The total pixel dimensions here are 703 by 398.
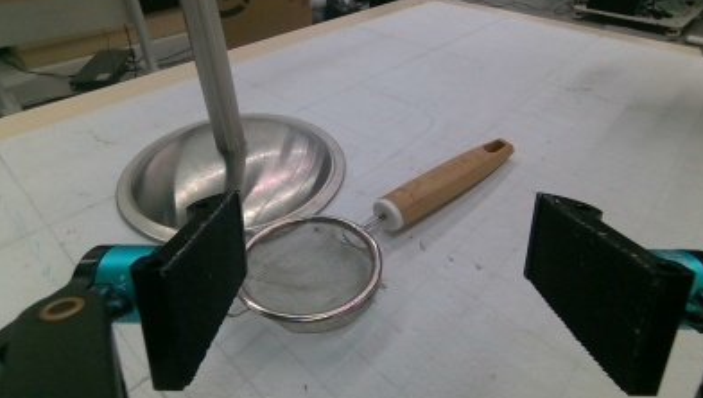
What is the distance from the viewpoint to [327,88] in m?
0.367

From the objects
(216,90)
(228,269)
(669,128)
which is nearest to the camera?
(228,269)

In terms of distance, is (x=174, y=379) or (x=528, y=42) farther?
(x=528, y=42)

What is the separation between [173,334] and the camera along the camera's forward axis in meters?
0.067

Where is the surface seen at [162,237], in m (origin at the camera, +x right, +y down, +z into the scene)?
(-0.104, 0.021, 0.212)

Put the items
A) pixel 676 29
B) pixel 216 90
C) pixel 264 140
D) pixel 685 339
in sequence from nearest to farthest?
1. pixel 685 339
2. pixel 216 90
3. pixel 264 140
4. pixel 676 29

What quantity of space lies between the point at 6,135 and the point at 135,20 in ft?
5.555

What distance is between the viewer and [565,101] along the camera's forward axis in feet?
1.168

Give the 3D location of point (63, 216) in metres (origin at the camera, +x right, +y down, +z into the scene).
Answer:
(-0.171, 0.010, 0.228)

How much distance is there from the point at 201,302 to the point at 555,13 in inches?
135.30

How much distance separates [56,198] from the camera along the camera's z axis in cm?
24.1

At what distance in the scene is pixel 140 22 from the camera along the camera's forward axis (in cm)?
168.3

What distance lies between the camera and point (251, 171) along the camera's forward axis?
25.6 centimetres

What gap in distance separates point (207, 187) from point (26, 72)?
2.326m

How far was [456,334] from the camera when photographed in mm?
175

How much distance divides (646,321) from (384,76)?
357mm

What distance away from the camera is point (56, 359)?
5.0 cm

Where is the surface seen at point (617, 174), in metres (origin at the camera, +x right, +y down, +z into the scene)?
(0.186, -0.017, 0.271)

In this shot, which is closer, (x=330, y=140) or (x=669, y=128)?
(x=330, y=140)

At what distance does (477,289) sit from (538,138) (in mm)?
167

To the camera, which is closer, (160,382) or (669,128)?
(160,382)

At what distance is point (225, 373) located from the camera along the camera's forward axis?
6.26 inches

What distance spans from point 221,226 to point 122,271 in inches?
0.82
